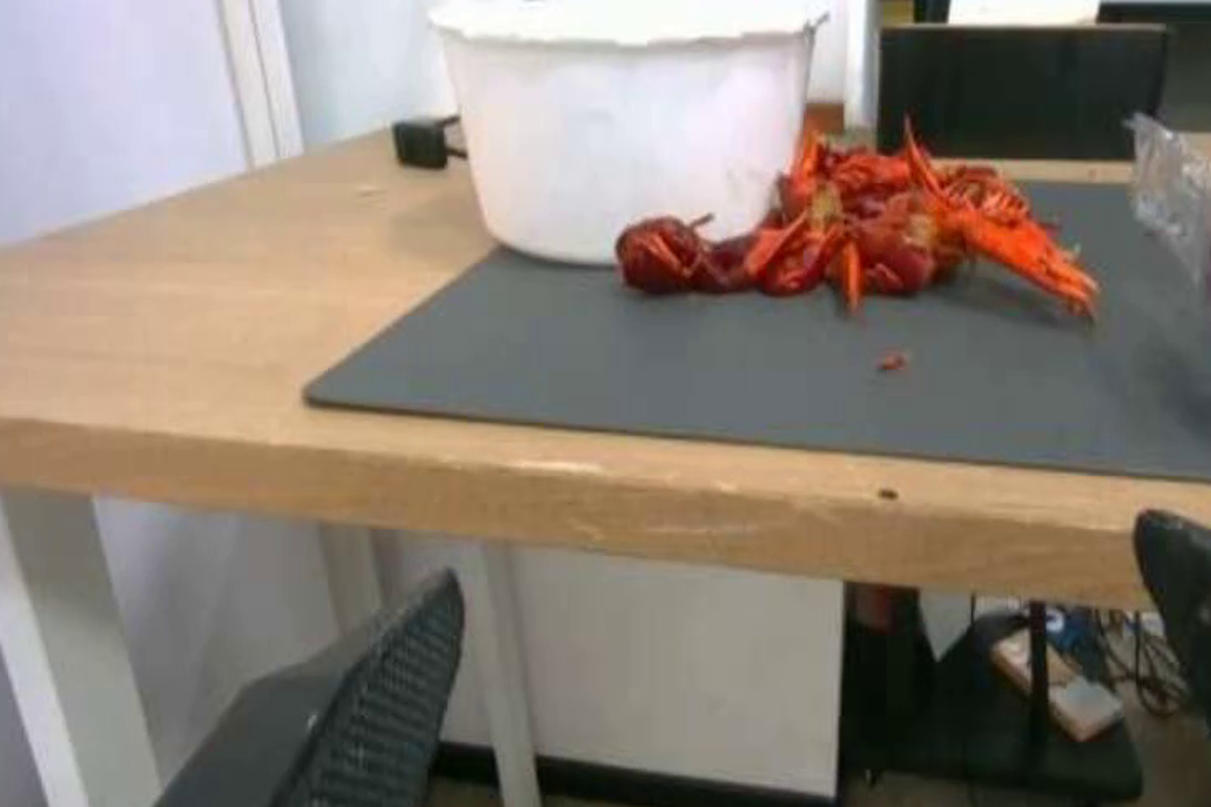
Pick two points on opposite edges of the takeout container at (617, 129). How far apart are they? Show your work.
Actual size ≈ 18.5 cm
Opposite edges: (464, 129), (799, 129)
Size in pixels = 799 − 464 = 335 px
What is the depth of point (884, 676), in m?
1.272
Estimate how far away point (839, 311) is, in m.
0.383
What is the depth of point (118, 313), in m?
0.407
